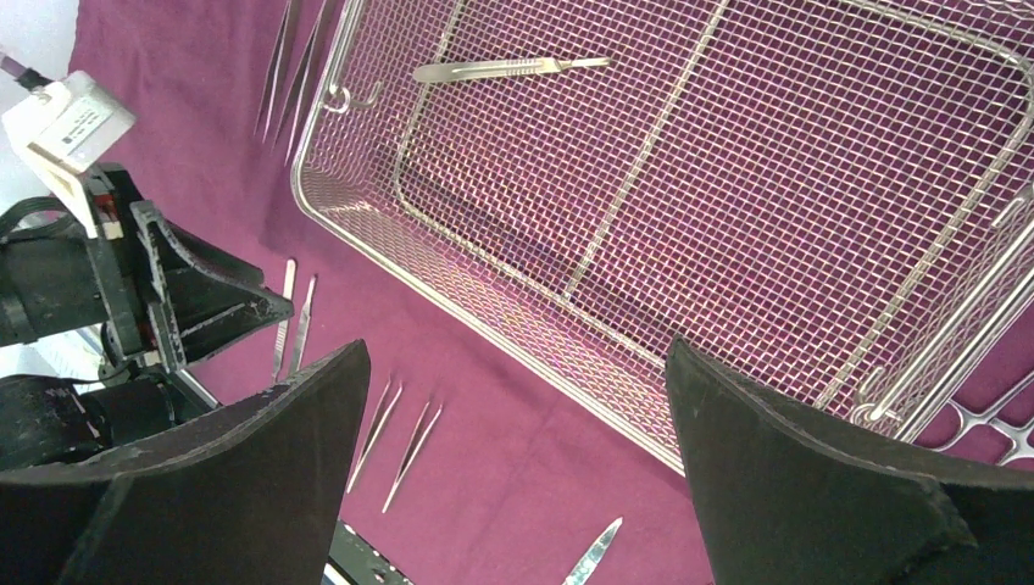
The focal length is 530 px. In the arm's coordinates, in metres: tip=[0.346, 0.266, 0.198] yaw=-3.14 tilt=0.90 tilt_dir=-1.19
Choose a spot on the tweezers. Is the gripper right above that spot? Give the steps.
Tweezers: pixel (424, 425)
Where the gripper would land: (647, 299)
Offset right in the image ≈ -0.162 m
Offset up in the image ≈ -0.101 m
Image right, in the arm's axes = (cos(yaw), sin(yaw)) = (cos(-3.14), sin(-3.14)) = (-1.000, -0.002)
Image up, in the arm's axes = (-sin(yaw), cos(yaw)) = (0.002, -1.000)
Move = offset right · image right + offset up · image up = -0.162 · (-1.000, -0.002) + (-0.101) · (0.002, -1.000) = (0.162, 0.101) m
Goal = tip + move = (0.346, 0.266) + (0.162, 0.101) = (0.508, 0.367) m
Distance to move = √(0.162² + 0.101²) = 0.191 m
Lined up (within 0.02 m)? 0.191 ≥ 0.02, so no
